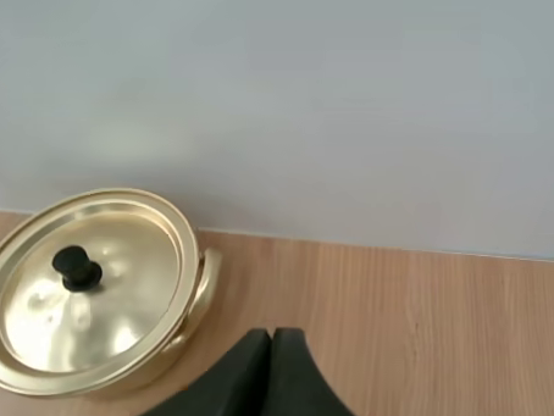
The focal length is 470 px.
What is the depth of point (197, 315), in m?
0.330
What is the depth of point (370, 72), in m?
0.290
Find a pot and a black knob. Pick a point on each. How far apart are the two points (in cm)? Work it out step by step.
Pot: pixel (89, 299), depth ≈ 34.1 cm
Black knob: pixel (82, 275), depth ≈ 33.4 cm
Gap in the image plane ≈ 1.9 cm
Depth gap = 34.1 - 33.4 = 0.7 cm
Total distance = √(gap in the image plane² + depth gap²) = √(1.9² + 0.7²) = 2.0 cm
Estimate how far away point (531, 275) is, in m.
0.416
